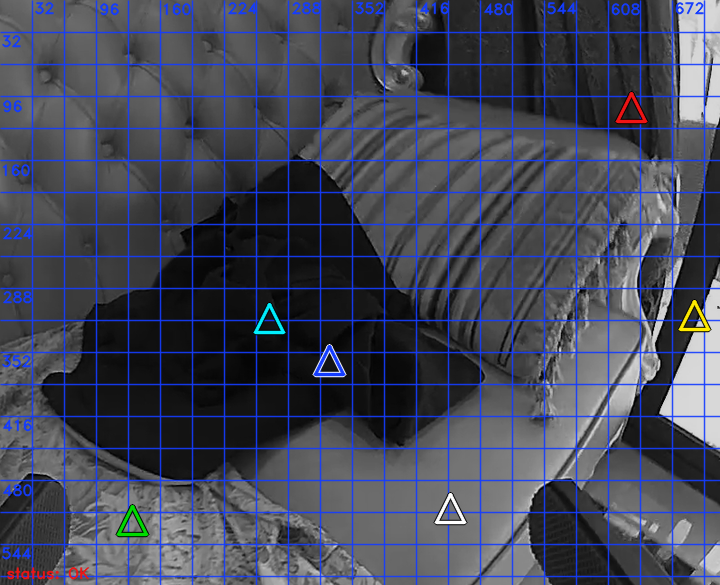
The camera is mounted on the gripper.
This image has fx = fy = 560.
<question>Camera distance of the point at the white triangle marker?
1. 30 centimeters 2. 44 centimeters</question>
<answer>2.</answer>
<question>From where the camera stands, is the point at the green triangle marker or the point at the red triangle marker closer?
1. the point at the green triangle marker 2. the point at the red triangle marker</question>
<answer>1.</answer>
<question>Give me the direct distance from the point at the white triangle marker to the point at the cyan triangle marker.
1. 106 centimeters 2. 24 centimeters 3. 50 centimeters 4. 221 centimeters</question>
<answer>2.</answer>
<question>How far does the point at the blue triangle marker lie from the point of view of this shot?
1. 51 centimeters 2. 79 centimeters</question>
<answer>1.</answer>
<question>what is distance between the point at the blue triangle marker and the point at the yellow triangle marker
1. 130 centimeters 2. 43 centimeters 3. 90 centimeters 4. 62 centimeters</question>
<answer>3.</answer>
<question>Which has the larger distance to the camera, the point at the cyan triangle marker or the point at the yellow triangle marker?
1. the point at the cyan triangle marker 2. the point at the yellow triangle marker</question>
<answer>2.</answer>
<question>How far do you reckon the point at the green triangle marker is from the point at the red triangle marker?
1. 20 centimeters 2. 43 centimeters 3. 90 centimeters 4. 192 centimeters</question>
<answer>3.</answer>
